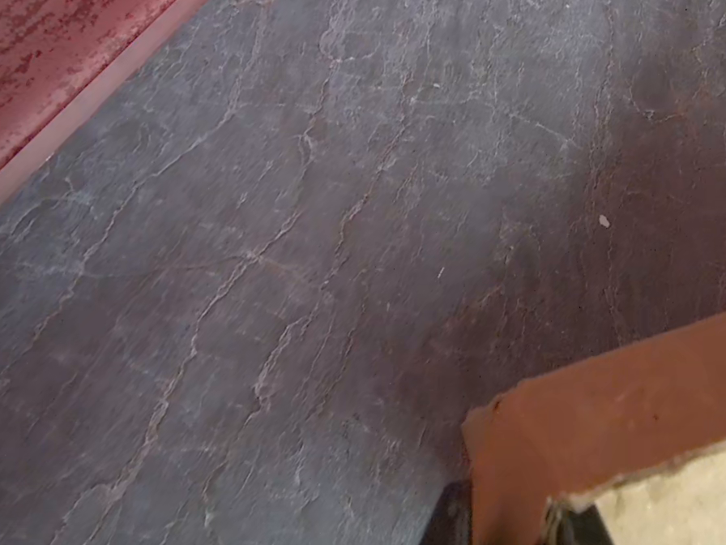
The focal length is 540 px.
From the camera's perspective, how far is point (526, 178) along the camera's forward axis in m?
0.306

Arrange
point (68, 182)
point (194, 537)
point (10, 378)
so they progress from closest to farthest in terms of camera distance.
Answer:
1. point (194, 537)
2. point (10, 378)
3. point (68, 182)

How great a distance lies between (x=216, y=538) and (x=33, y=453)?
8.9cm

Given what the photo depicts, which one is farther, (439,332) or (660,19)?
(660,19)

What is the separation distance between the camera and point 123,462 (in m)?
0.294

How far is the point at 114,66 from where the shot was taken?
35.9cm

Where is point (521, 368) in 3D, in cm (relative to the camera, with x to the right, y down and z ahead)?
(8.2, 4.6, 27.8)

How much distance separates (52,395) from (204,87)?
0.164m

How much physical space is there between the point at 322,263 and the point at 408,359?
0.218ft

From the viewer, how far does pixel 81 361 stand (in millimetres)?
311

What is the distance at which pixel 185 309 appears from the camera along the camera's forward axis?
311mm

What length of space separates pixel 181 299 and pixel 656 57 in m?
0.313

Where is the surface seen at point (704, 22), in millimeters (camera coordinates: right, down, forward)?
(235, -163, 321)

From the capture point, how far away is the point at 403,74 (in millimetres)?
336

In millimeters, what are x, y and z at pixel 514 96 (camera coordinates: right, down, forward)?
(94, -102, 322)

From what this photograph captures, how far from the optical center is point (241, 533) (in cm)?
27.9

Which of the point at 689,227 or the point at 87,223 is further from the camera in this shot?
the point at 87,223

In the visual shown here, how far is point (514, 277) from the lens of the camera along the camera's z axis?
0.292 meters

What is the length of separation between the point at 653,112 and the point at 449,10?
0.149 meters

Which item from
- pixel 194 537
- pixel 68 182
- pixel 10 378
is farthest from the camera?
pixel 68 182

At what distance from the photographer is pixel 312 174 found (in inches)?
12.75

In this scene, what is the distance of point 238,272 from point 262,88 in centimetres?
10.6
